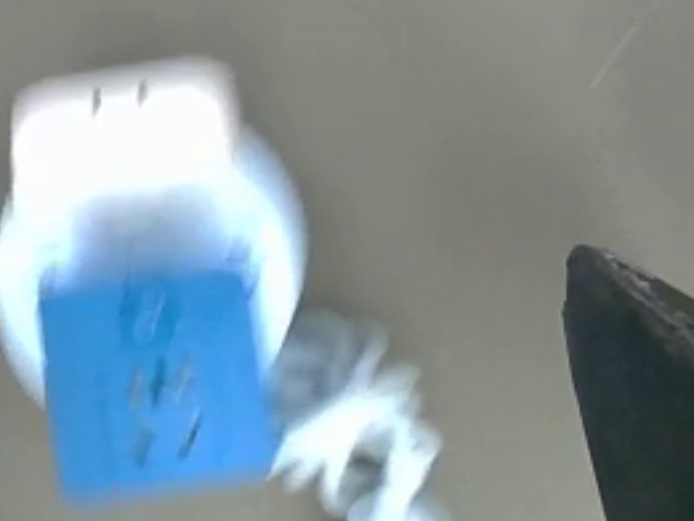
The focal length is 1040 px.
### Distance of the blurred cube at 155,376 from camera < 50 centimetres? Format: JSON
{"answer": true}

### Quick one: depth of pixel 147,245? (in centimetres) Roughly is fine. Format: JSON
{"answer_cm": 34}

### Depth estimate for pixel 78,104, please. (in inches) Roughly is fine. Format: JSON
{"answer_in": 12}

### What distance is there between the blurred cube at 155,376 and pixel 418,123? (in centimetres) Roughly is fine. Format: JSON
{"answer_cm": 16}

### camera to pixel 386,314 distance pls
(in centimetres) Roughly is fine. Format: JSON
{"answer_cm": 39}

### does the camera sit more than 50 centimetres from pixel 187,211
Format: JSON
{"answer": false}

